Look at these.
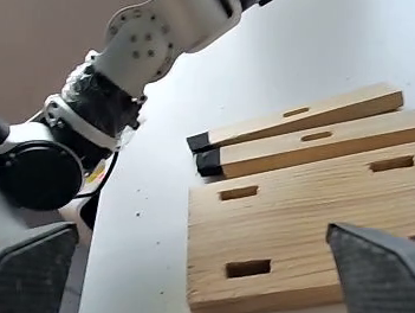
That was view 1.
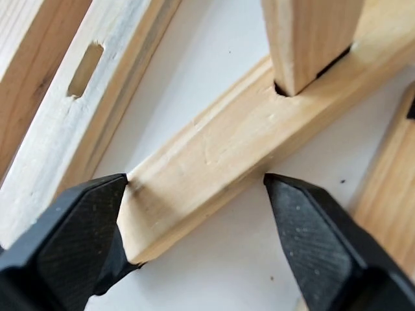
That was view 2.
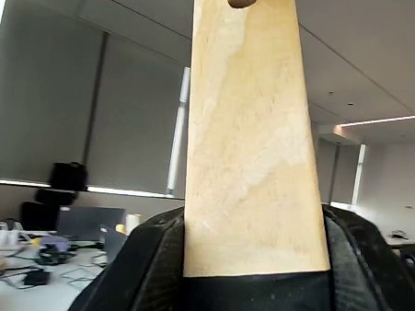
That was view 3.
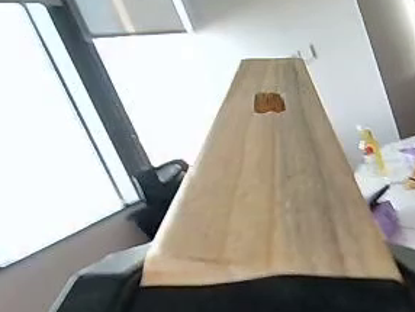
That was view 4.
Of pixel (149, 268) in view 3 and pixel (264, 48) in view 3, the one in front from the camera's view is pixel (149, 268) in view 3.
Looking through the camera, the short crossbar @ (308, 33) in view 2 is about six centimetres away.
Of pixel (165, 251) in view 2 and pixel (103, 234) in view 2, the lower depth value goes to pixel (103, 234) in view 2.
